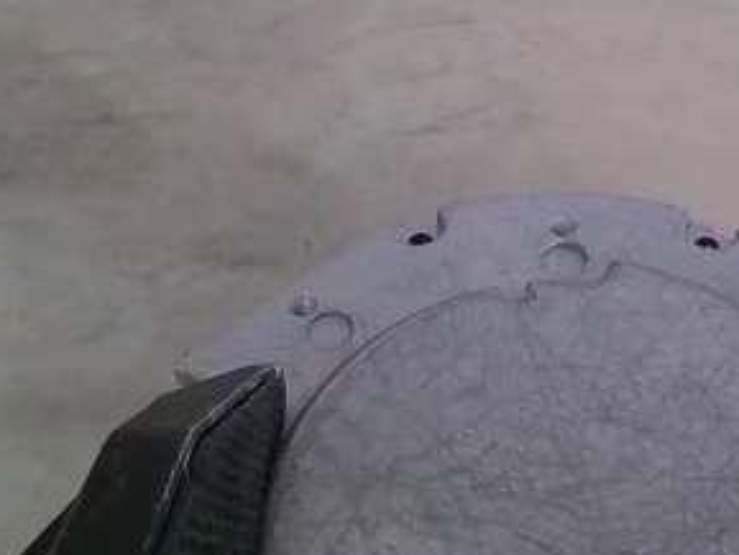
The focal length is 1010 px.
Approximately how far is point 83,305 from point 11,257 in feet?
0.054

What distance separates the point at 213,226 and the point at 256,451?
7.0cm

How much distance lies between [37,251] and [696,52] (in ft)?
0.368

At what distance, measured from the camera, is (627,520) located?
0.088 m

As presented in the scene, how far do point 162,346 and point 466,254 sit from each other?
0.052 metres

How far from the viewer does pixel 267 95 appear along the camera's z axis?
176 millimetres

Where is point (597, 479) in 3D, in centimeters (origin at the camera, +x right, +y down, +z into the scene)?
(2.1, 1.9, 9.0)

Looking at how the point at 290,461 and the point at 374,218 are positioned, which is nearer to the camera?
the point at 290,461

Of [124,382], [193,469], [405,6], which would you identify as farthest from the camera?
[405,6]

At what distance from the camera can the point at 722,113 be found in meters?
0.158

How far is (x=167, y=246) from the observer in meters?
0.156

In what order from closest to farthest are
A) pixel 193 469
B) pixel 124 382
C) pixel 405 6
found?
1. pixel 193 469
2. pixel 124 382
3. pixel 405 6

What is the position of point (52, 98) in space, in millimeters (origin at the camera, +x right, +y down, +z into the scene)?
(-55, -31, 181)

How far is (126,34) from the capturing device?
191 millimetres

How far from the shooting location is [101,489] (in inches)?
3.03

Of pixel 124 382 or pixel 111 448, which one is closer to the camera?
pixel 111 448

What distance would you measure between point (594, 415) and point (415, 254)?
0.030 m

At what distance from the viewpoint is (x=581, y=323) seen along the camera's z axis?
9.9cm

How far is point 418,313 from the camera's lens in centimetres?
10.5

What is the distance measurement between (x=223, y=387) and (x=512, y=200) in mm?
42

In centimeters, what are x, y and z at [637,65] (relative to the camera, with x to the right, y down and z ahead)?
(4.6, -3.6, 16.9)

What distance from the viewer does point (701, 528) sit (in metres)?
0.086

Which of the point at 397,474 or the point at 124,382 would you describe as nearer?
the point at 397,474
